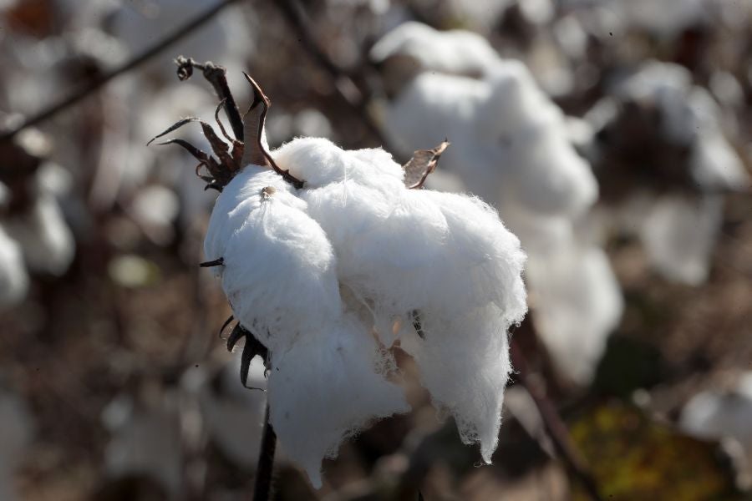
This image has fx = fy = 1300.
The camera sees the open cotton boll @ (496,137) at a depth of 35.8 cm.
